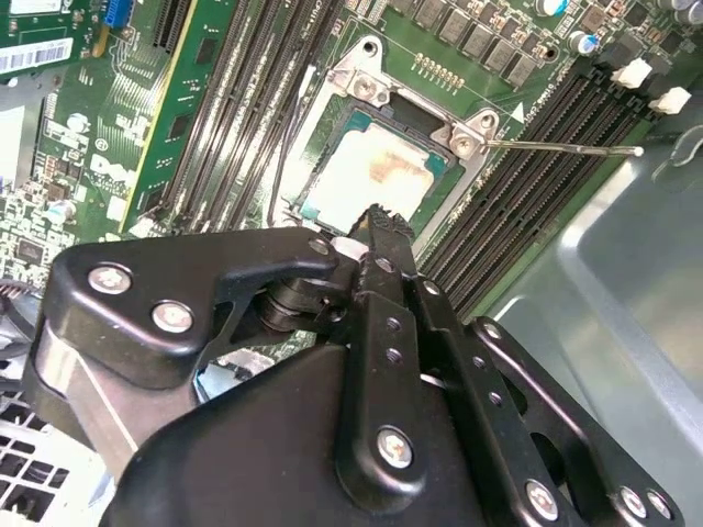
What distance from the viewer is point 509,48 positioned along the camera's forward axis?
0.520 feet

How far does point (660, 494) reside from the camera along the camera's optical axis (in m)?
0.086

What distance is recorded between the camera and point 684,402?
12.8 centimetres

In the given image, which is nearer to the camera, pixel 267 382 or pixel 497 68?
pixel 267 382

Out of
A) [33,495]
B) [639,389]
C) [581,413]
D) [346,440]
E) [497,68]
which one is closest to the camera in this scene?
[346,440]

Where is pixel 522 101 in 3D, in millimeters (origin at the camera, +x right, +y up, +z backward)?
(70, 64, -174)

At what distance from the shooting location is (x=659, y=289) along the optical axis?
0.152 metres

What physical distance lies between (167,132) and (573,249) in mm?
179

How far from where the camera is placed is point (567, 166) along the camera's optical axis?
0.187m

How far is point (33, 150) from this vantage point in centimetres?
18.5

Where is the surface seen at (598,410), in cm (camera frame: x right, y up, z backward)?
(8.8, -5.2, -15.2)

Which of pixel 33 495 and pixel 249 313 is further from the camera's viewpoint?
pixel 33 495

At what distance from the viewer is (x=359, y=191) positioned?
0.615 feet

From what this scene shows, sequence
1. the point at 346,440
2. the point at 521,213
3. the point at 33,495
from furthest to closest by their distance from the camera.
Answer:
the point at 33,495, the point at 521,213, the point at 346,440

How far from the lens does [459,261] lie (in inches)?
8.42

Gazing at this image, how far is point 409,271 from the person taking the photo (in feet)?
0.443

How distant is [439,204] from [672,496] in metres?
0.129

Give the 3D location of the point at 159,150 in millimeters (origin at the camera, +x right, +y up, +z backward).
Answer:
(-70, 41, -161)

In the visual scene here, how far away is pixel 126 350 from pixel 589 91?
18.5 cm

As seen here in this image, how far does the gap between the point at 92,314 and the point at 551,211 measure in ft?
0.614

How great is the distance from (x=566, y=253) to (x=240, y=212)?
15.2 centimetres

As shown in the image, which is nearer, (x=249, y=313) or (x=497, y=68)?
(x=249, y=313)

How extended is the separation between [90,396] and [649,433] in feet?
0.498
